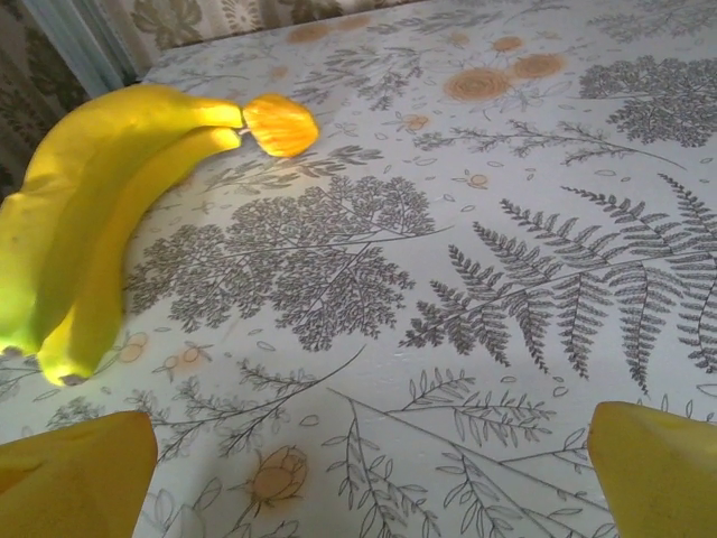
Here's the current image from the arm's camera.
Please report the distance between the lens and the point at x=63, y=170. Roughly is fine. 19 cm or so.
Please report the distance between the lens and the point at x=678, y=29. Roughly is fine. 28 cm or so.
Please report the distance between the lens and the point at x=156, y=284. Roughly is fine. 22 cm or so.
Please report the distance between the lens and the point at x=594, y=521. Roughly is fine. 12 cm or so.
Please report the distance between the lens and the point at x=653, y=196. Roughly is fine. 19 cm or so.
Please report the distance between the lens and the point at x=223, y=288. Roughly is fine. 21 cm or so.
